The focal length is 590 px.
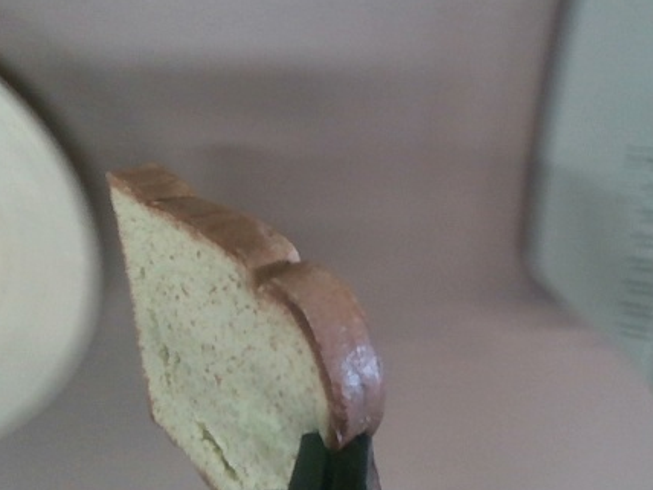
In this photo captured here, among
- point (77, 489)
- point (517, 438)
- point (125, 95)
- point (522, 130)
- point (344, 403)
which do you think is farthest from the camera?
point (517, 438)

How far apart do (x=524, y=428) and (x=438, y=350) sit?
129 mm

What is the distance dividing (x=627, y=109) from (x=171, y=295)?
247 mm

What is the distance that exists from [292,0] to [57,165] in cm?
16.8

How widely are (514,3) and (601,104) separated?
0.099m

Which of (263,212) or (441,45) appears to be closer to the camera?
(441,45)

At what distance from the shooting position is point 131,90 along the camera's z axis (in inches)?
14.65

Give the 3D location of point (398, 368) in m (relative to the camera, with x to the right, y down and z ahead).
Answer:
(0.059, 0.101, 0.477)

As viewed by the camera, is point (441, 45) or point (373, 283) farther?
point (373, 283)

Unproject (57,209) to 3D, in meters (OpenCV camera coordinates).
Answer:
(-0.158, -0.021, 0.362)

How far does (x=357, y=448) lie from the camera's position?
148 millimetres

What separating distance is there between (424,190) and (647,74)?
171 millimetres

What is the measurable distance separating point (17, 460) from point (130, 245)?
350 mm

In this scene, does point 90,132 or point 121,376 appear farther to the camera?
point 121,376

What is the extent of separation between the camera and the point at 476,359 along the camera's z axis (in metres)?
0.484

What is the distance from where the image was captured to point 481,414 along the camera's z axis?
508mm

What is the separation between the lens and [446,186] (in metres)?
0.420

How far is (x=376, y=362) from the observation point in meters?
0.149

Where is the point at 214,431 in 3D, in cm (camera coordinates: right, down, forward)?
(-3.7, 6.2, 19.9)

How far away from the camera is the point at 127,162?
389 millimetres

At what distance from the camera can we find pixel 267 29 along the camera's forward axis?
36.6 cm

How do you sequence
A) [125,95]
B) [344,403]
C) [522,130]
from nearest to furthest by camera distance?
[344,403]
[125,95]
[522,130]

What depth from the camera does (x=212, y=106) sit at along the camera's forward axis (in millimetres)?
381
